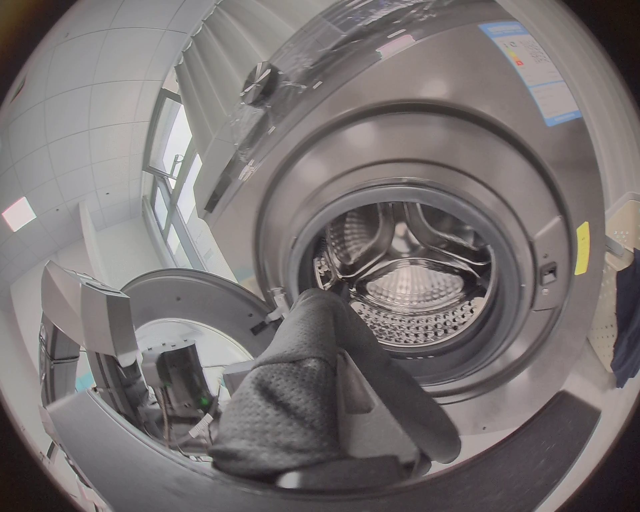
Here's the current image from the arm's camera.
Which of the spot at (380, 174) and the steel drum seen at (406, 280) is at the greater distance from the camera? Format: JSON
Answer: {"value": "steel drum seen at (406, 280)"}
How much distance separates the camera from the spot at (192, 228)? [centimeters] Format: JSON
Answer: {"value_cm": 202.1}
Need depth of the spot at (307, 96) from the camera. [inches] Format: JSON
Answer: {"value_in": 5.4}
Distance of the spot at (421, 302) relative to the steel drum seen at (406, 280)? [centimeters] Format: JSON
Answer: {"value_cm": 8.2}
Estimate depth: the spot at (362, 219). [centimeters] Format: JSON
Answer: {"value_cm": 47.6}
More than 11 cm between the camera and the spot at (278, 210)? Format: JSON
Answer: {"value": true}
